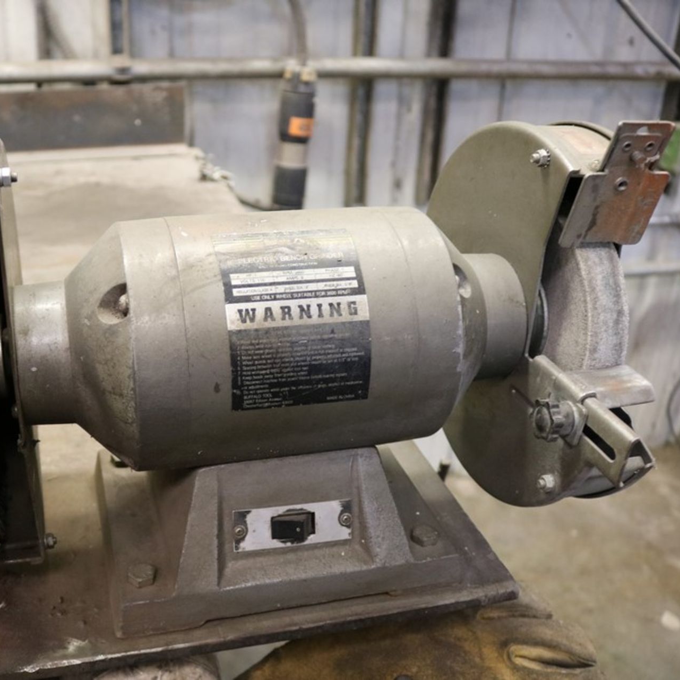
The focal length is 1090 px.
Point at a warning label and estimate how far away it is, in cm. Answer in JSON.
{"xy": [295, 317], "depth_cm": 57.4}
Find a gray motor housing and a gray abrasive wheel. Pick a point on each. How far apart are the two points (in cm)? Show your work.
Gray motor housing: at (186, 343), depth ≈ 56.1 cm
Gray abrasive wheel: at (584, 307), depth ≈ 60.7 cm
Gap in the image plane ≈ 22.0 cm
Depth gap = 60.7 − 56.1 = 4.6 cm
Straight-line distance = √(gap in the image plane² + depth gap²) = √(22.0² + 4.6²) = 22.5 cm
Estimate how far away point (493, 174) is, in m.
0.664
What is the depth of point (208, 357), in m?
0.565
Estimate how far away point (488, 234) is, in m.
0.673
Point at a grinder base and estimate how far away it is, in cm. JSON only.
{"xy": [280, 539], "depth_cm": 63.6}
